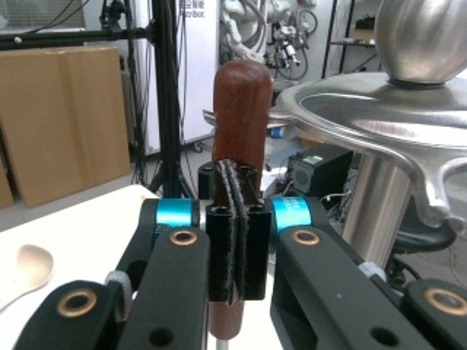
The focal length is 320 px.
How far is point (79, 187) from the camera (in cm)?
214.2
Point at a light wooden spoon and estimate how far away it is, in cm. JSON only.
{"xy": [35, 260], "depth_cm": 55.3}
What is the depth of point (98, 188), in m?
2.21
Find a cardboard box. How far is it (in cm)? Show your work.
Position in the image: (54, 86)
Opposite edges: (2, 132), (121, 98)
Apparent span = sqrt((121 - 2)^2 + (132 - 98)^2) = 124 px
Real span: about 74.6 cm
Depth = focal length * real span / apparent span = 320 * 74.6 / 124 = 192.5 cm
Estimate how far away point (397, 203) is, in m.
0.12
